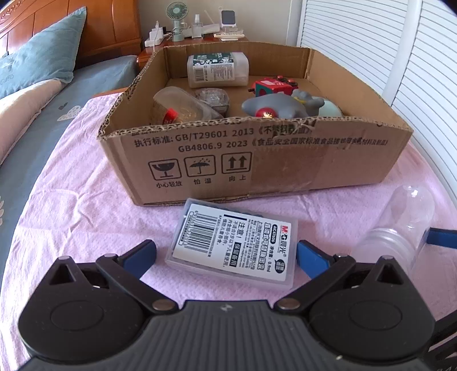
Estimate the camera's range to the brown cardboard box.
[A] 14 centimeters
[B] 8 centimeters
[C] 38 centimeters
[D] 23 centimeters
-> [A]
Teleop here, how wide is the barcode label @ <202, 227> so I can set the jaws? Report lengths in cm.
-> 2 centimeters
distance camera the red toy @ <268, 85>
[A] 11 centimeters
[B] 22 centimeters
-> [B]
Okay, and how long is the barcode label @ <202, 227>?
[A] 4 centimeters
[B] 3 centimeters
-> [B]
